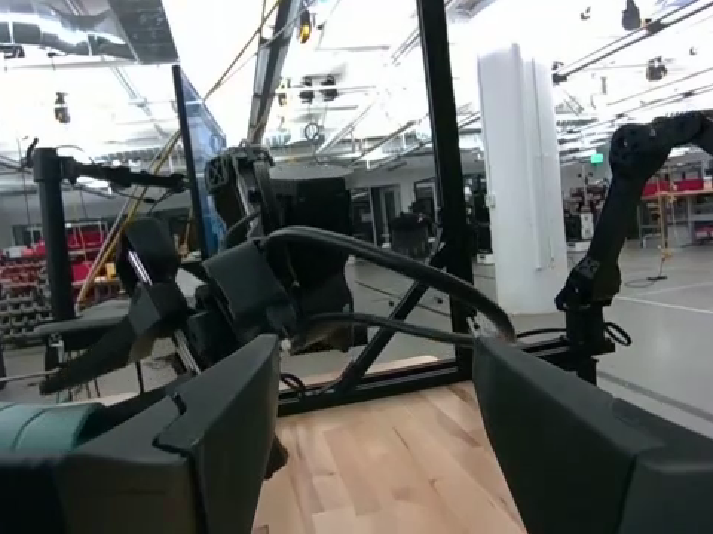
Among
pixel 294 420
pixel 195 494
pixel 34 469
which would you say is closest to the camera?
pixel 34 469

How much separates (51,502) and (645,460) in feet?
0.20

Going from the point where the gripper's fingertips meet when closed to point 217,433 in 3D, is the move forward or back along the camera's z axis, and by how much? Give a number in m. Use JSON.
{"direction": "back", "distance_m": 0.044}

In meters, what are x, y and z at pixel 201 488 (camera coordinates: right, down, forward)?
(-0.020, 0.029, 0.060)

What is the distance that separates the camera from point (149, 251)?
0.29 metres

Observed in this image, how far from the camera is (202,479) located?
0.199 feet

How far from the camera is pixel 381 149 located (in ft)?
16.36

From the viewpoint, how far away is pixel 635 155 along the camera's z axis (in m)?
0.63

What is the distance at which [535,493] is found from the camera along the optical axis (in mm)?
82

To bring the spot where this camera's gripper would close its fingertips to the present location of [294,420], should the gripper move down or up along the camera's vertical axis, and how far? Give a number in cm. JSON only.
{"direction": "down", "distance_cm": 20.7}

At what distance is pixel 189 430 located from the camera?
0.06 m

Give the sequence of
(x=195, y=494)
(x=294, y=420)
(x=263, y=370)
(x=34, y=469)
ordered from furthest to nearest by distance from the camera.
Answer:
(x=294, y=420) → (x=263, y=370) → (x=195, y=494) → (x=34, y=469)

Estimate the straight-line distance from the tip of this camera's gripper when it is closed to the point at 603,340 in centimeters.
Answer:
77.2

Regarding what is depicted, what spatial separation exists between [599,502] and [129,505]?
0.06 m

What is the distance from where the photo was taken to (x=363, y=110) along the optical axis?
4.91m

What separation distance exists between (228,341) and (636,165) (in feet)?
1.95

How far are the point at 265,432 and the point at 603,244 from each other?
69.9cm

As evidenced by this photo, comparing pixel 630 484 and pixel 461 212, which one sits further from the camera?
pixel 461 212

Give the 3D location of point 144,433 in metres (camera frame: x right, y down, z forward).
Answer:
(-0.028, 0.022, 0.062)

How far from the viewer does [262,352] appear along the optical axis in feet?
0.31

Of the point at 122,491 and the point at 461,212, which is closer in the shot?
the point at 122,491

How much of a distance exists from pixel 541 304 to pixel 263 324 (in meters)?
3.76

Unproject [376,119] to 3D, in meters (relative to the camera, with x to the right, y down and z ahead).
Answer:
(0.200, -1.538, 5.036)

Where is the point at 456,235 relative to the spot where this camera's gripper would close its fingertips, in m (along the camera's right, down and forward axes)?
(0.154, -0.071, 0.667)

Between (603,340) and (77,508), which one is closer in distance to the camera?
(77,508)

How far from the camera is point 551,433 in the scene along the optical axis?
76 millimetres

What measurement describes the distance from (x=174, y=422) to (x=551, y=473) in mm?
58
